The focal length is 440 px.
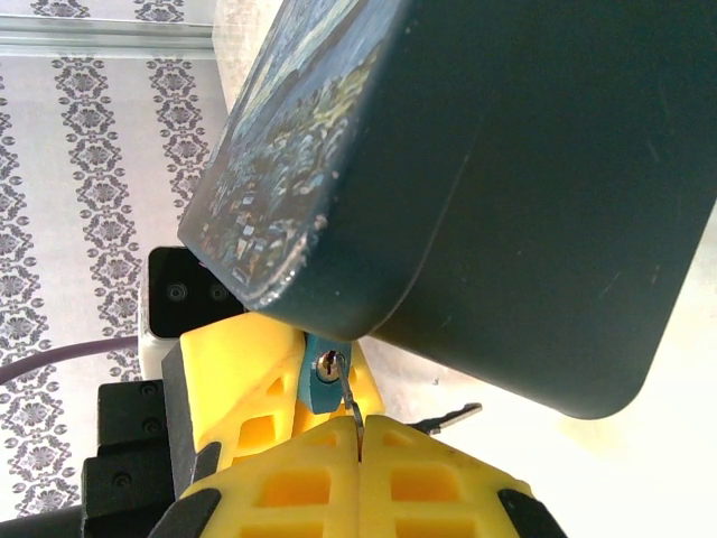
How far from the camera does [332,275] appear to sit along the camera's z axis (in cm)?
6.4

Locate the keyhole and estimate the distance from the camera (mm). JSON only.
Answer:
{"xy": [328, 363], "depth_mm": 114}

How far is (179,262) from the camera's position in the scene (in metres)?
0.192

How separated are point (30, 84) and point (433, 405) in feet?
2.448

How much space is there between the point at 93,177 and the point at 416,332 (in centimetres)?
73.4

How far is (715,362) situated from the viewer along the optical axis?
127 mm

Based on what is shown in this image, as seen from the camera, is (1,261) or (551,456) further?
(1,261)

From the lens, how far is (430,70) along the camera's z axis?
6.3cm

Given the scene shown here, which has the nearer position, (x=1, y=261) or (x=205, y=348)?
(x=205, y=348)

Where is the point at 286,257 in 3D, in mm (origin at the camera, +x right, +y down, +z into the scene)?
(-10, -2, 64)

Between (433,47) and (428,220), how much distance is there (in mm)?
25

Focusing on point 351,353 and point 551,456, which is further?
point 551,456

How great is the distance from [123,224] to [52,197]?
0.334 feet

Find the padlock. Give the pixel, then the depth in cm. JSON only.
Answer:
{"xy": [317, 383], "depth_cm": 11.4}

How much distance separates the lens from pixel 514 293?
0.084 metres

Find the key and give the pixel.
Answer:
(348, 404)

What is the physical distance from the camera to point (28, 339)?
605mm

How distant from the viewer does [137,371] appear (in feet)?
2.132

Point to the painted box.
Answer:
(493, 168)

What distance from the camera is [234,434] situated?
0.109 meters

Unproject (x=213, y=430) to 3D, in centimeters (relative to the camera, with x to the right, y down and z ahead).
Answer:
(-3.5, 3.8, 10.6)
